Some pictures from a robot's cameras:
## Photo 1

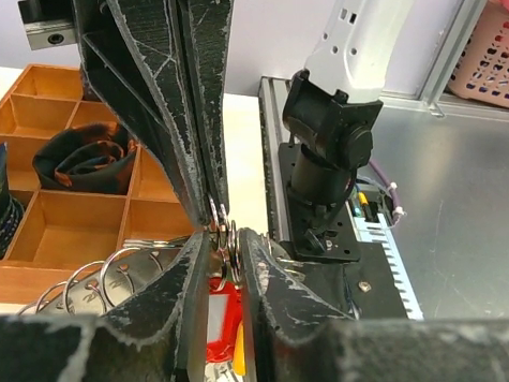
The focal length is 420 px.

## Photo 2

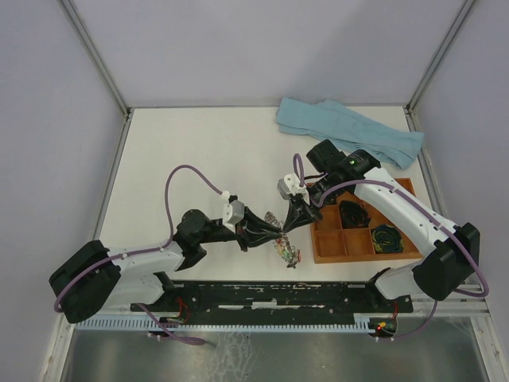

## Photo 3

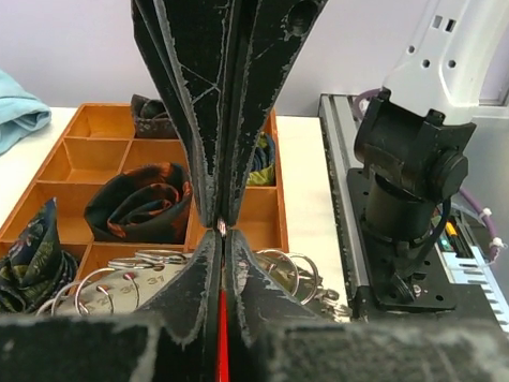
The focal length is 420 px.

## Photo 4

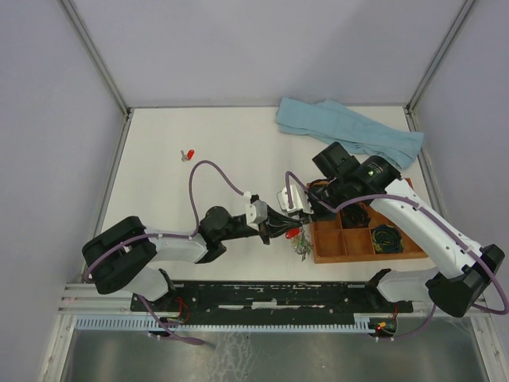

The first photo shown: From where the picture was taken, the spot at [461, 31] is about 677 mm away.
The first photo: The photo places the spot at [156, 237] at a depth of 413 mm.
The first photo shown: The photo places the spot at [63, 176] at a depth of 369 mm.
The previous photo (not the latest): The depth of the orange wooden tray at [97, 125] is 548 mm.
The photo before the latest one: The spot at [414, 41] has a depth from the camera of 326 mm.
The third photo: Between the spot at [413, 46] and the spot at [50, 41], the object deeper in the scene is the spot at [50, 41].
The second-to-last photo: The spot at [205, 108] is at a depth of 112 mm.
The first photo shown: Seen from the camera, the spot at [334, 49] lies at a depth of 373 mm.
